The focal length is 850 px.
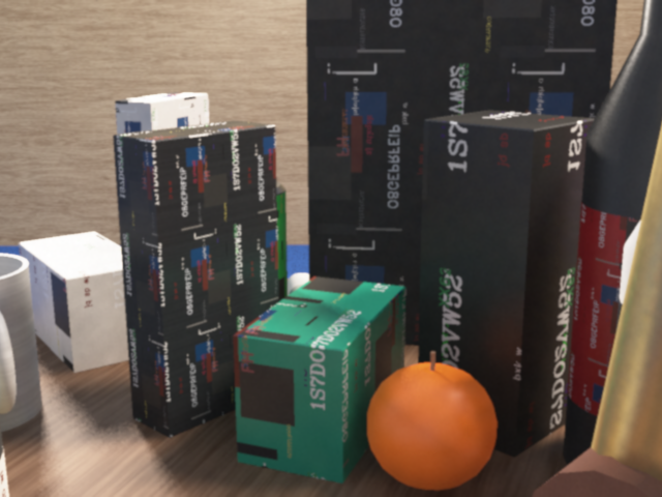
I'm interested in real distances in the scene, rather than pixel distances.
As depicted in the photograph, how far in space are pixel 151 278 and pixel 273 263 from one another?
0.091m

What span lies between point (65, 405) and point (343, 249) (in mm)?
230

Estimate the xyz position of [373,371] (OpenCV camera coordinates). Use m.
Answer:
(0.025, 0.072, 0.501)

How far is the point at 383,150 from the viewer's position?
626mm

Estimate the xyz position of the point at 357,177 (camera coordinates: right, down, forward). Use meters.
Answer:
(0.020, -0.053, 0.633)

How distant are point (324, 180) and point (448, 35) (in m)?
0.137

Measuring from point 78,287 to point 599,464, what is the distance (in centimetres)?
43.3

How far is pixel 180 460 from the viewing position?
1.613ft

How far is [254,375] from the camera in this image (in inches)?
18.48

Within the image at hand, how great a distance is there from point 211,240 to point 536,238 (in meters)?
0.190

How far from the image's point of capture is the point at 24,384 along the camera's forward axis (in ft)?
1.749

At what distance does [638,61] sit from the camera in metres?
0.423

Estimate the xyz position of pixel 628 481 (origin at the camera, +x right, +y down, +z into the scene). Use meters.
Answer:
(0.085, 0.066, 0.244)

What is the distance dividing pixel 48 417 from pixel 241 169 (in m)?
0.203

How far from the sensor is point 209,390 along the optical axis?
0.534 m

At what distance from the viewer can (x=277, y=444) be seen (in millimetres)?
475

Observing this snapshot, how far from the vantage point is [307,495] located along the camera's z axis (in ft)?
1.495

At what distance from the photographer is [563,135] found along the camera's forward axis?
0.467m
